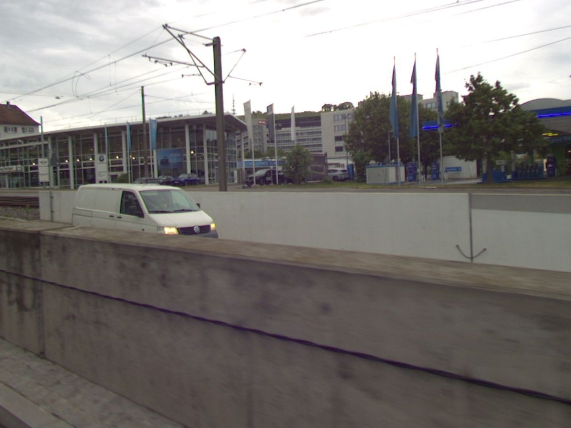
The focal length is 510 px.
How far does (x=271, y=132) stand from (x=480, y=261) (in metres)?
41.1

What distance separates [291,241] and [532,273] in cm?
612

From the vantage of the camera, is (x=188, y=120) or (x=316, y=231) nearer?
(x=316, y=231)

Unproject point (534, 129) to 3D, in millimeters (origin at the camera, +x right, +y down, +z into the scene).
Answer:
(16630, -5530, 34352)

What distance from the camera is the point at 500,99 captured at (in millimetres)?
35205

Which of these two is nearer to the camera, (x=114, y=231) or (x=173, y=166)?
(x=114, y=231)

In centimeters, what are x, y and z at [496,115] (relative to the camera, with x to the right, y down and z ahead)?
(1435, -657, 3484)

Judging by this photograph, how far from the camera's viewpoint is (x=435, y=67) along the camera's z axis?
123 feet

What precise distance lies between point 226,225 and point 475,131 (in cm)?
2379

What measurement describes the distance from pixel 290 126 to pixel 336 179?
997 cm

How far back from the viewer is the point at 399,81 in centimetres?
3940

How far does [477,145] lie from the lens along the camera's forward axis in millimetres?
35538

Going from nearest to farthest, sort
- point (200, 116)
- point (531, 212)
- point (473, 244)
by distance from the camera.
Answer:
point (531, 212) → point (473, 244) → point (200, 116)

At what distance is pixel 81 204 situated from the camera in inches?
555

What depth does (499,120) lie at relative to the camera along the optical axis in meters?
34.3

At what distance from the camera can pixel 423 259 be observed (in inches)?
467

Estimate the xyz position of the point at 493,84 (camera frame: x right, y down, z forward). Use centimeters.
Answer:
(1524, -926, 3728)

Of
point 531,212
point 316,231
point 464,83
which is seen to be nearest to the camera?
point 531,212

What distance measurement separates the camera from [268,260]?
44.7 ft

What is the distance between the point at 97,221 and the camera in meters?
13.5

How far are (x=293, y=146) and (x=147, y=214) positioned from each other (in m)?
39.7

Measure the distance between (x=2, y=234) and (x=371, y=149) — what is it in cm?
5111

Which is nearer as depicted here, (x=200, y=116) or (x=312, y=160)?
(x=312, y=160)
